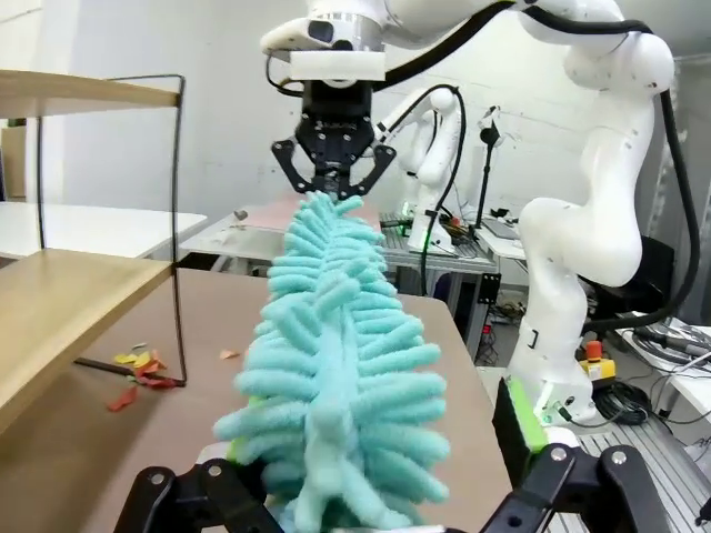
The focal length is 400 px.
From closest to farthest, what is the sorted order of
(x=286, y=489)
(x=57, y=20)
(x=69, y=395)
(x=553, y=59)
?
(x=286, y=489) → (x=69, y=395) → (x=57, y=20) → (x=553, y=59)

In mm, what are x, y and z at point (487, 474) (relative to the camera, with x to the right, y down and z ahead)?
(138, 214, 373)

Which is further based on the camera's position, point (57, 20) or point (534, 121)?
point (534, 121)

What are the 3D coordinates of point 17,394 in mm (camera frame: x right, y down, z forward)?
(-200, 72, 168)

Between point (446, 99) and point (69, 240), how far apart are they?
57.48 inches

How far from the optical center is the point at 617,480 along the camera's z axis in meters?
0.075

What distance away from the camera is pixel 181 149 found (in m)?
2.689

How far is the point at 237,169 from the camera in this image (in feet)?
10.469

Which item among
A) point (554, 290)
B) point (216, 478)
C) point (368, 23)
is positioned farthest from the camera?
point (554, 290)

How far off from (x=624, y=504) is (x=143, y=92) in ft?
1.275

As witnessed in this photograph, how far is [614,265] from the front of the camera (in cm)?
50.6

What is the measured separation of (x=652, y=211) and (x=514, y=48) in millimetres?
1837

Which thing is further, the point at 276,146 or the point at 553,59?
the point at 553,59

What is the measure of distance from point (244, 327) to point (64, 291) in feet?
1.125

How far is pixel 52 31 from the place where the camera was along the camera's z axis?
117.1cm

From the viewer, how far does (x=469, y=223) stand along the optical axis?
223.5 cm

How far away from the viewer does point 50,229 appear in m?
1.011

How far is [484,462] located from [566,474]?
1.179ft

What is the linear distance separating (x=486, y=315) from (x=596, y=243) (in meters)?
1.359

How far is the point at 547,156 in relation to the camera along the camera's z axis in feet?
10.444

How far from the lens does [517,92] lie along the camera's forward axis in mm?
3011

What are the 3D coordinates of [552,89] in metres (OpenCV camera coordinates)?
(1.731, -1.614, 2.998)

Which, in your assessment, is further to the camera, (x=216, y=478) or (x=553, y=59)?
(x=553, y=59)
